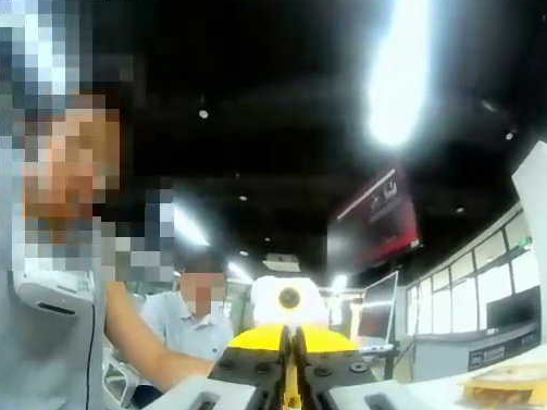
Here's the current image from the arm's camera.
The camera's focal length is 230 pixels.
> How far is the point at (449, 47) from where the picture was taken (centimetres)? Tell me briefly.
Somewhere near 120 centimetres.
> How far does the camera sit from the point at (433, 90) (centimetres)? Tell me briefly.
Estimated at 164 centimetres.
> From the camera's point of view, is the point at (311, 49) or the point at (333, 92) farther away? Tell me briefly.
I think the point at (333, 92).
